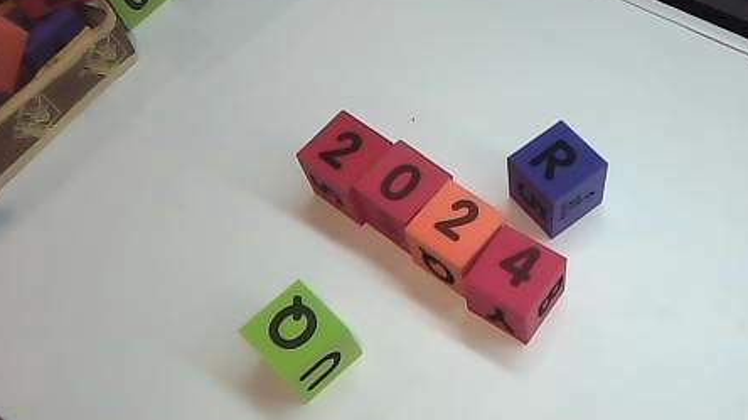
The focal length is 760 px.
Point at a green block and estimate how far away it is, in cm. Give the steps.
Location: (297, 333)
Edges: (270, 305), (336, 375)
Apparent span = sqrt((336 - 270)**2 + (375 - 305)**2) = 96 px
Real span ~ 6.4 cm
Depth = focal length * real span / apparent span = 760 * 6.4 / 96 = 50.7 cm
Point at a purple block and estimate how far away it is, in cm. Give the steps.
Location: (555, 172)
Edges: (519, 205), (593, 151)
Apparent span = sqrt((593 - 519)**2 + (205 - 151)**2) = 92 px
Real span ~ 6.7 cm
Depth = focal length * real span / apparent span = 760 * 6.7 / 92 = 55.3 cm
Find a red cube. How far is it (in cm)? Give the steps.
Location: (514, 280)
Edges: (491, 321), (538, 243)
Apparent span = sqrt((538 - 491)**2 + (321 - 243)**2) = 91 px
Real span ~ 6.3 cm
Depth = focal length * real span / apparent span = 760 * 6.3 / 91 = 52.6 cm
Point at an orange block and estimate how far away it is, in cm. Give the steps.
Location: (454, 226)
Edges: (428, 270), (475, 196)
Apparent span = sqrt((475 - 428)**2 + (270 - 196)**2) = 88 px
Real span ~ 6.3 cm
Depth = focal length * real span / apparent span = 760 * 6.3 / 88 = 54.4 cm
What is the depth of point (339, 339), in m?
0.50
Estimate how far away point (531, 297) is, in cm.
49.3
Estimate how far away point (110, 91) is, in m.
0.65
